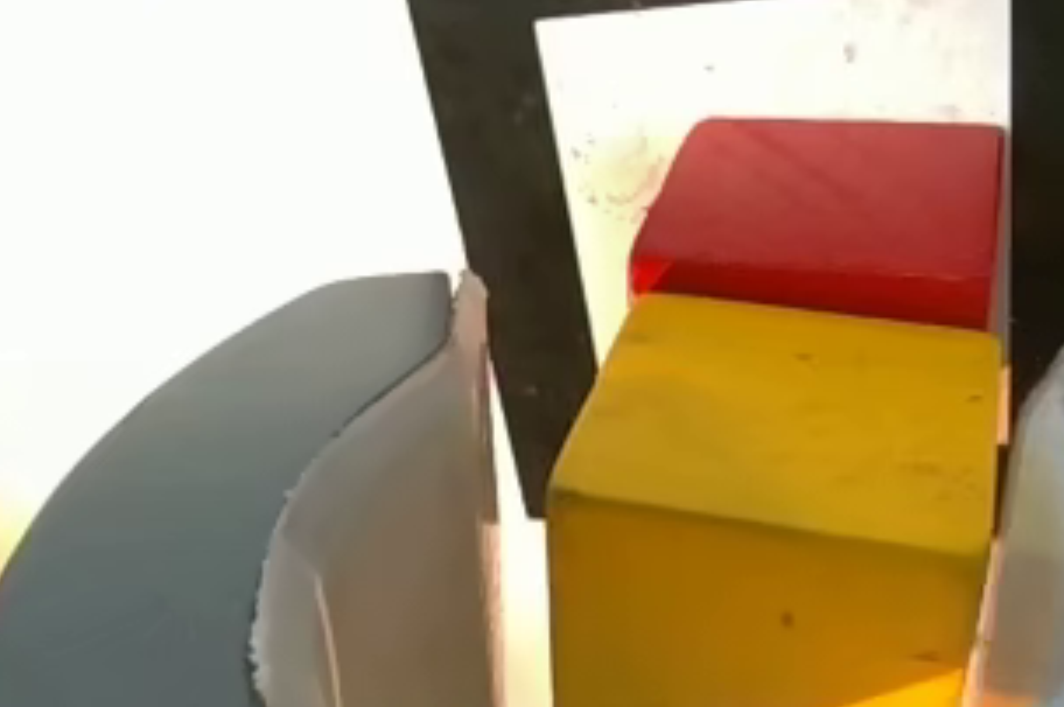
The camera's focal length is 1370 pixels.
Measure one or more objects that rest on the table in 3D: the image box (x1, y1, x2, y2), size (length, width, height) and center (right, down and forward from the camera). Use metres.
red cube: [630, 119, 1004, 329]; [0.039, 0.007, 0.042]; [0.036, -0.019, 0.169] m

